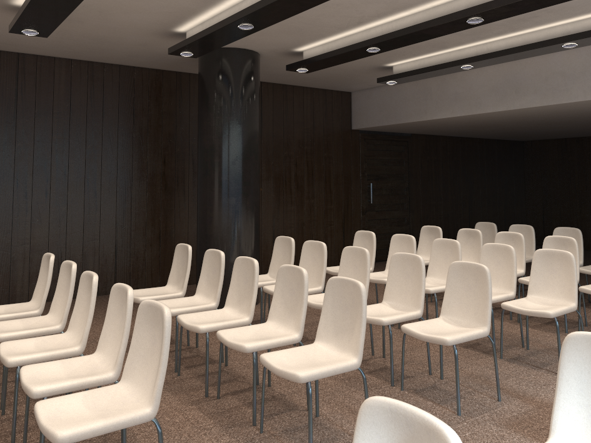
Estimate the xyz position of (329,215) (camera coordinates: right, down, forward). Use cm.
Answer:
(60, -12, 975)

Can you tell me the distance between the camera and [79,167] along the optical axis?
7213mm

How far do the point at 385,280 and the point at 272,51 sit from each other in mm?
3112

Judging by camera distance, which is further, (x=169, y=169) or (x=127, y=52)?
(x=169, y=169)

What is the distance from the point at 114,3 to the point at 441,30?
10.1ft

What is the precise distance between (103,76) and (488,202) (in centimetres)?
875

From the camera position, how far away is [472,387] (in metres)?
4.25

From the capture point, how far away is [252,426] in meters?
3.60

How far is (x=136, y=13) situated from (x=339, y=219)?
568 centimetres

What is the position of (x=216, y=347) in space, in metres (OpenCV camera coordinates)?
(-0.72, 1.13, 5.23)

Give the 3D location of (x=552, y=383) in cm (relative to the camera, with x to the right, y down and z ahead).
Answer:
(189, 118, 431)

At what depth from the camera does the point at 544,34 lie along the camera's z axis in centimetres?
578

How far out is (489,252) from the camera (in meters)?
5.46

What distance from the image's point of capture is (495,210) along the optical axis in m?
12.5

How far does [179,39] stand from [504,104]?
4434 millimetres

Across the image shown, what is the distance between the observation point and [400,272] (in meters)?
4.76

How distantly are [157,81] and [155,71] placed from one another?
0.49ft

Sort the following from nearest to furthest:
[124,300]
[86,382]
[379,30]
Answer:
[86,382], [124,300], [379,30]

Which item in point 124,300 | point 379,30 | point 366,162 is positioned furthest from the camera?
point 366,162

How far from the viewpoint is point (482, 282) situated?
407cm

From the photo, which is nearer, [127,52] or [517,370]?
[517,370]

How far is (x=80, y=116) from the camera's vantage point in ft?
23.5
